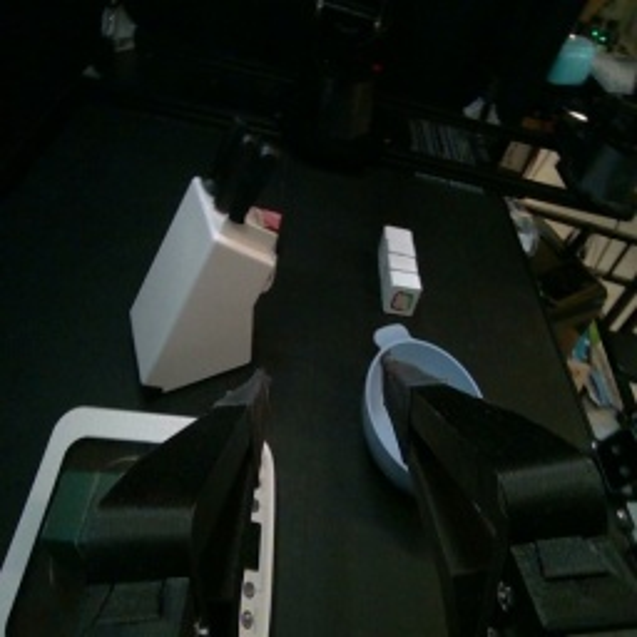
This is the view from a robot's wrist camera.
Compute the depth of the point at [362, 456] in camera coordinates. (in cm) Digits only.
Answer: 37.9
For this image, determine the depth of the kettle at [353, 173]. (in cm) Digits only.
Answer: can't see any kettle
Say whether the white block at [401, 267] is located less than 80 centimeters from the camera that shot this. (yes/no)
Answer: yes
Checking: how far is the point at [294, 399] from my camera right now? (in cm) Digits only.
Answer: 40.2
